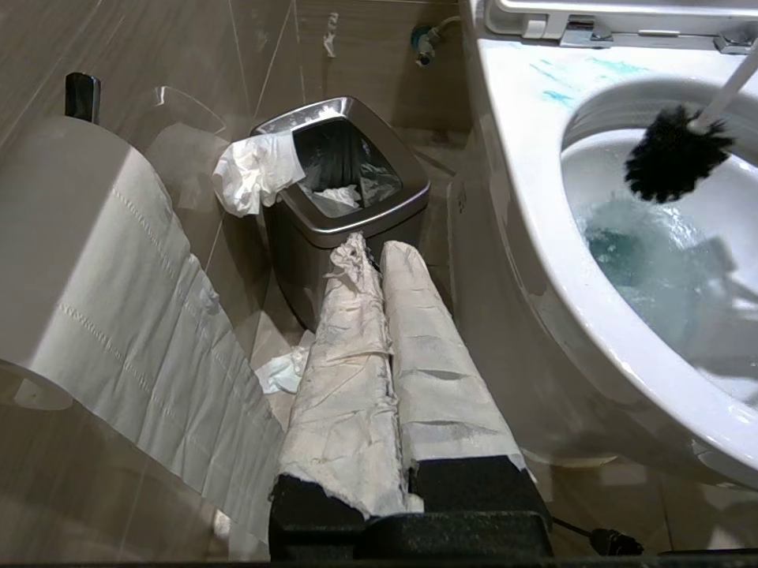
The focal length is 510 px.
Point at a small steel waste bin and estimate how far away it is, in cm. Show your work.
Location: (361, 164)
Opposite edges: (269, 241), (397, 136)
Apparent size = √((397 - 269)² + (241 - 136)²) = 166 px
True size ≈ 23.1 cm
Depth = focal length · true size / apparent size = 510 · 23.1 / 166 = 71.0 cm
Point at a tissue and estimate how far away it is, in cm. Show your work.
Location: (259, 168)
Opposite edges: (215, 188), (298, 161)
Apparent size = √((298 - 215)² + (188 - 161)²) = 87 px
True size ≈ 11.0 cm
Depth = focal length · true size / apparent size = 510 · 11.0 / 87 = 64.5 cm
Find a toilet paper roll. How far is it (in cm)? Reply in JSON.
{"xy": [62, 293], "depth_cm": 19.4}
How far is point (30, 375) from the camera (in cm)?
18.3
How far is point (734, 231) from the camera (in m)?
0.588
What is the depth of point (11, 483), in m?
0.318
